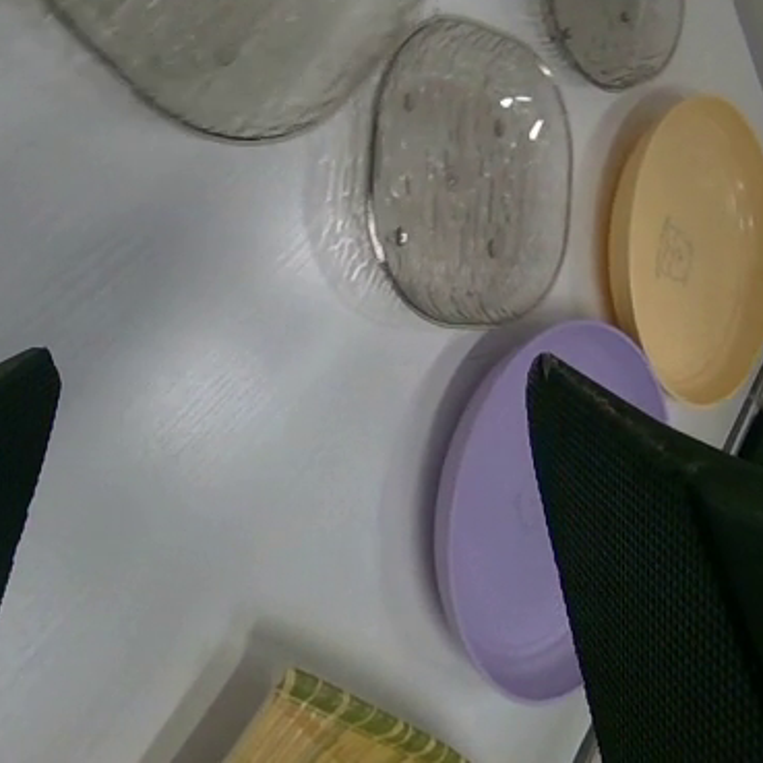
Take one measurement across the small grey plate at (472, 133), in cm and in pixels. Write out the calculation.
Real size ~ 15.0 cm
Edge pixels: (471, 23), (471, 325)
Size in the image = 325 - 23 = 302 px
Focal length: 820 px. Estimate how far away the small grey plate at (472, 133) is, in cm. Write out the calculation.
Depth = focal length * real size / size in the image = 820 * 15.0 / 302 = 40.7 cm
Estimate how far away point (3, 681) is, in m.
0.265
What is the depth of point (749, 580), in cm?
7.0
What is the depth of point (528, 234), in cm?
43.4
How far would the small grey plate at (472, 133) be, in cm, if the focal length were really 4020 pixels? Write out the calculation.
Depth = focal length * real size / size in the image = 4020 * 15.0 / 302 = 199.7 cm
